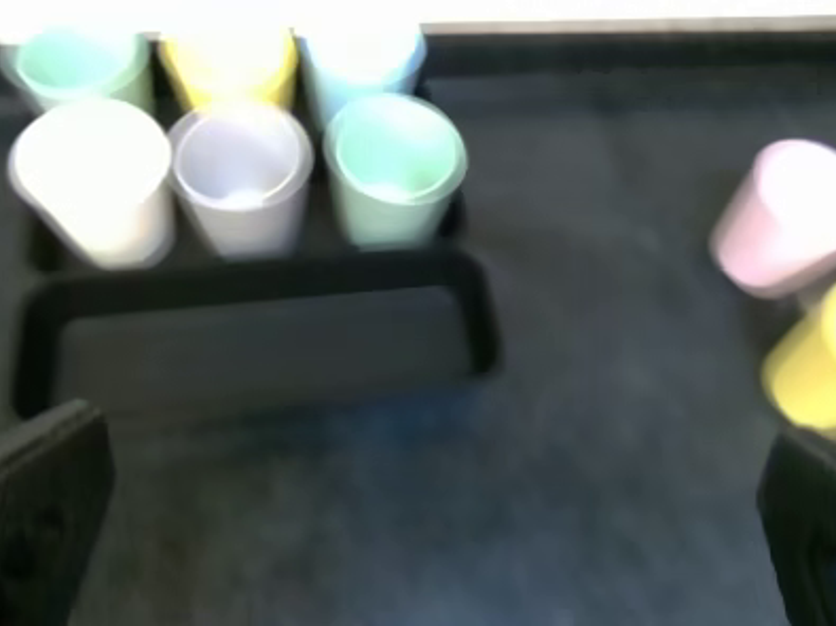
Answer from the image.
Question: Sweeping across the picture rightward, which of the white cup at (92, 149) or the pink cup at (803, 221) gets touched first?
Answer: The white cup

Question: In standard pixel coordinates, does the white cup at (92, 149) have a smaller x-coordinate than the pink cup at (803, 221)?
Answer: Yes

